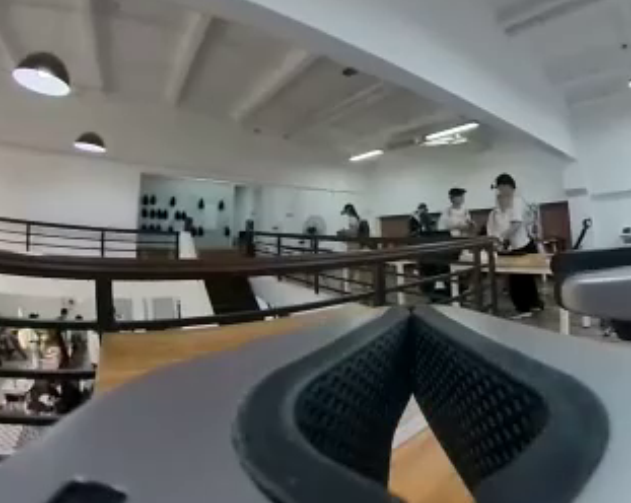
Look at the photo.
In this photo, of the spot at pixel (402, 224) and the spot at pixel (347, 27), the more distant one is the spot at pixel (402, 224).
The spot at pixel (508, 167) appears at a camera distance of 4.78 metres.
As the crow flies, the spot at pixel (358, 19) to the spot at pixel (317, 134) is 5.15 metres.
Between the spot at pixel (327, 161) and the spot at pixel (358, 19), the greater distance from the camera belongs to the spot at pixel (327, 161).
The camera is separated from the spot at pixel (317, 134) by 6.45 metres.
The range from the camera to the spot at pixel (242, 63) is 4.28 metres.
